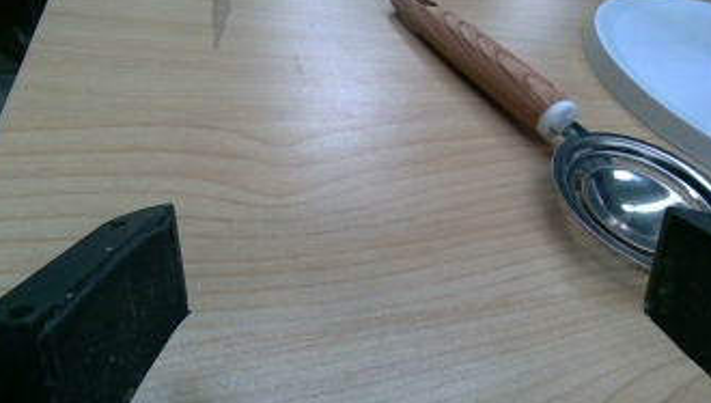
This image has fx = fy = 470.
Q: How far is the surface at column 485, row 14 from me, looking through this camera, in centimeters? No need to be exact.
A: 28 centimeters.
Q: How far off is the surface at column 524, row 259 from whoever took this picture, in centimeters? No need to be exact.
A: 15 centimeters.
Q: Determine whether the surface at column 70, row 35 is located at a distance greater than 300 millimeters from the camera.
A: No.
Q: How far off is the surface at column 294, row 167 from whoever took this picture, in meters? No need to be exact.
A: 0.17 meters.
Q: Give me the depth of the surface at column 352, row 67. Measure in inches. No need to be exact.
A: 8 inches.
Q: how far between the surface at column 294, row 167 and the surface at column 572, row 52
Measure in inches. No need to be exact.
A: 8 inches.
